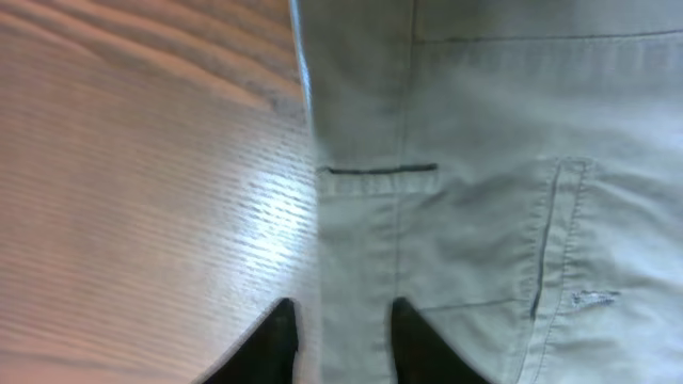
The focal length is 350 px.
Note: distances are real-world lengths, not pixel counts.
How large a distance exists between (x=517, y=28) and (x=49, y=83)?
20.4cm

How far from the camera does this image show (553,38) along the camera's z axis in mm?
142

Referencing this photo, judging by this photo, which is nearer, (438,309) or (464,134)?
(464,134)

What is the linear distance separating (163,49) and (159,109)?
2.6cm

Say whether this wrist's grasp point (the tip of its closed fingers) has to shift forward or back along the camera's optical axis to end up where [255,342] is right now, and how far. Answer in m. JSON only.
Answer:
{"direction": "back", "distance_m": 0.029}

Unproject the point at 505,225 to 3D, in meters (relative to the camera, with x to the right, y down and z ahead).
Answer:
(0.082, 0.017, 0.175)

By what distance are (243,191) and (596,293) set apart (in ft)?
0.65

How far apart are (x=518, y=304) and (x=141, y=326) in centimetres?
22.0

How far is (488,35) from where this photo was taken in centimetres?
14.2

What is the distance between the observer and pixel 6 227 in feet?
0.59

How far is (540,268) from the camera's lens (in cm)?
18.4

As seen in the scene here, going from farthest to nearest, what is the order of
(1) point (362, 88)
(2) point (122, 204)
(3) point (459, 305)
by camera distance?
(3) point (459, 305)
(2) point (122, 204)
(1) point (362, 88)

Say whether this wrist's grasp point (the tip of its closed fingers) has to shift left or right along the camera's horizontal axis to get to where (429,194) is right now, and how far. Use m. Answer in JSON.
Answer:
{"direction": "right", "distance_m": 0.043}

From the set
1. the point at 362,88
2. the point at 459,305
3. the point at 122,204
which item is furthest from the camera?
the point at 459,305

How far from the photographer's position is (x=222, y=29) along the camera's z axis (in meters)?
0.14

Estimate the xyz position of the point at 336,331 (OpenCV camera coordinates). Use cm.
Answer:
(-0.4, 8.1, 20.3)

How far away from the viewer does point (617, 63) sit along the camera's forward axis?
14.6 cm

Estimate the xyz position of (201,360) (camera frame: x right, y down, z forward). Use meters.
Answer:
(-0.089, 0.104, 0.214)

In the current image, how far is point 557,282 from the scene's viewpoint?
7.36 inches

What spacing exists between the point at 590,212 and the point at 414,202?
8.9 cm

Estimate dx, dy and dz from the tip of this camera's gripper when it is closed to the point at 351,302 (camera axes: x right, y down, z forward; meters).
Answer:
(0.005, 0.028, 0.100)

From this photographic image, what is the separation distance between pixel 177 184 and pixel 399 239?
11.5 centimetres

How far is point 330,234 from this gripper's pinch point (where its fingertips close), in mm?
85

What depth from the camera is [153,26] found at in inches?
5.69

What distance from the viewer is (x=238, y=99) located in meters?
0.15

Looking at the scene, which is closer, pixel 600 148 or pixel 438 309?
pixel 600 148

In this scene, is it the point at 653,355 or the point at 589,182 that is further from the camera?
the point at 653,355
